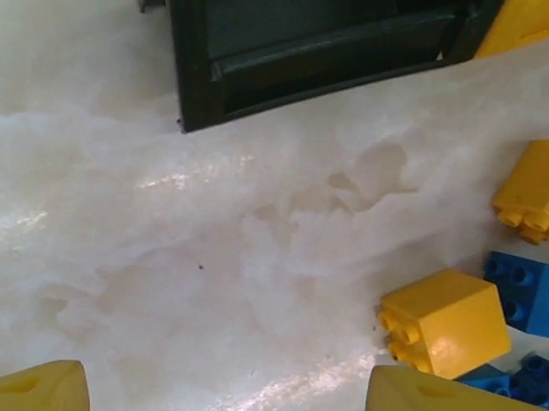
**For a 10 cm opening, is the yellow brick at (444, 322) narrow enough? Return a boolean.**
True

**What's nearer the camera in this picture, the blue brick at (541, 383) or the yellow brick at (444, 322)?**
yellow brick

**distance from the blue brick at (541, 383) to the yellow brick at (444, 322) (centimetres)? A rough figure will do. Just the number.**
8

